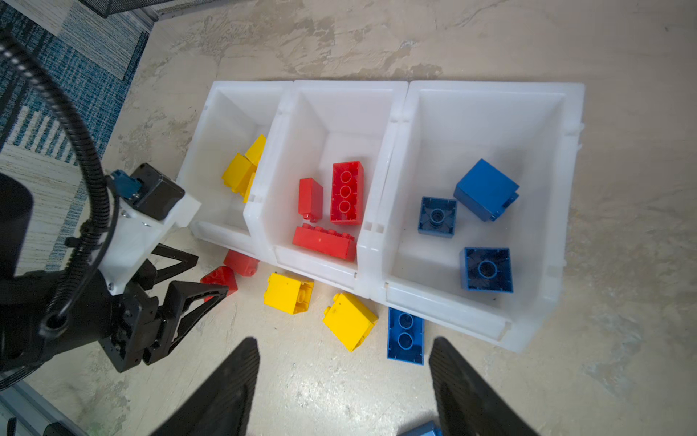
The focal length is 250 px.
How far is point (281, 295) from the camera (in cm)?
26.0
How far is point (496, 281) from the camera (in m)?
0.191
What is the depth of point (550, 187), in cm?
16.4
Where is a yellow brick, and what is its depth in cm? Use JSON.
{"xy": [349, 320], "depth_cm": 23.1}
